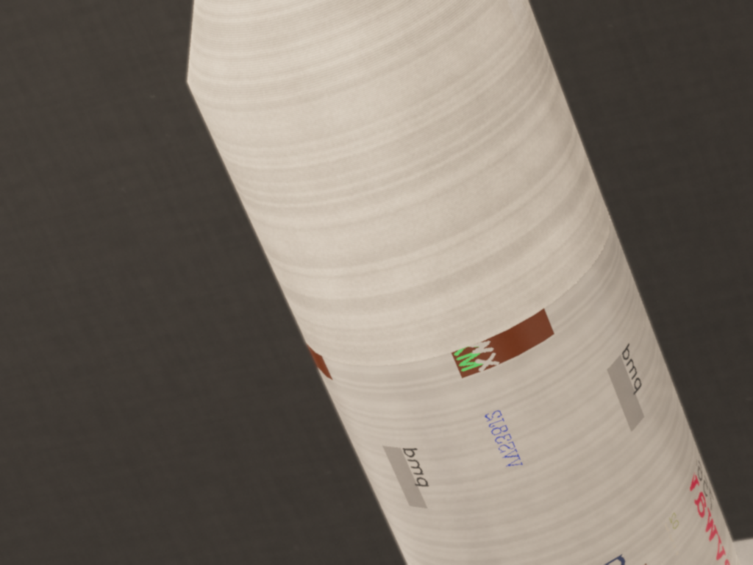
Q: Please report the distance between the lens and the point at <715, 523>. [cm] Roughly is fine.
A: 64 centimeters
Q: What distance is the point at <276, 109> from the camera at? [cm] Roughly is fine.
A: 55 centimeters
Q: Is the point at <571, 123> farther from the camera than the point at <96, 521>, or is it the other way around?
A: the point at <96, 521>
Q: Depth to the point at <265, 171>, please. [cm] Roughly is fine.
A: 56 centimeters
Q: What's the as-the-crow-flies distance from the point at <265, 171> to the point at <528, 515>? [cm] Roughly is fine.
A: 12 centimeters
